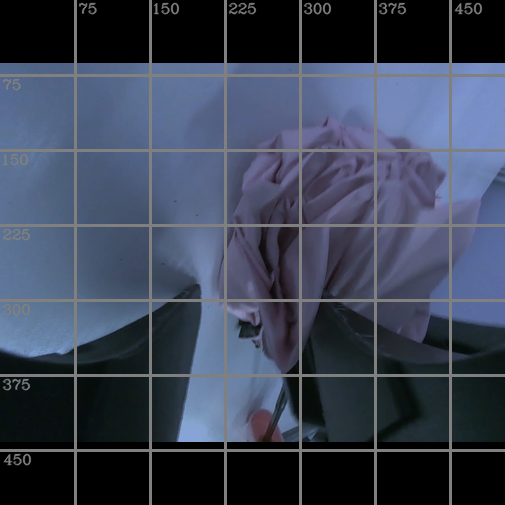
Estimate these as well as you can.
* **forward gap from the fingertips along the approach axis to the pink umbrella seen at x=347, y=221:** 1.5 cm
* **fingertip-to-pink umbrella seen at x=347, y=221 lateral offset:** 4.2 cm right
